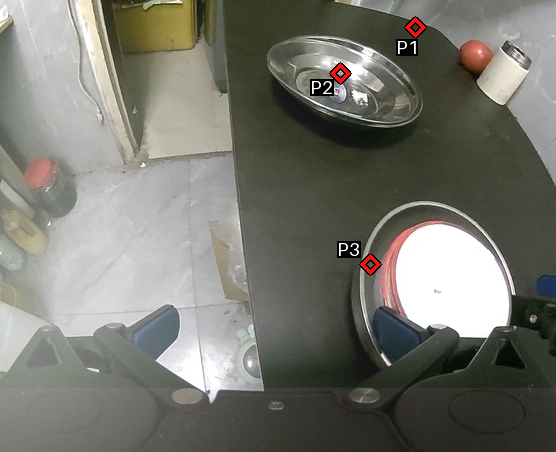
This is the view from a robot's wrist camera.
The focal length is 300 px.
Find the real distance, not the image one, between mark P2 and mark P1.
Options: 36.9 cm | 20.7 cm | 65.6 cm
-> 36.9 cm
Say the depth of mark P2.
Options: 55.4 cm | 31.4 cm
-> 31.4 cm
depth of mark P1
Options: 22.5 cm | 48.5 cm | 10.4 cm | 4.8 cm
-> 48.5 cm
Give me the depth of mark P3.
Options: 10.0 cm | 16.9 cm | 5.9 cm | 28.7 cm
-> 16.9 cm
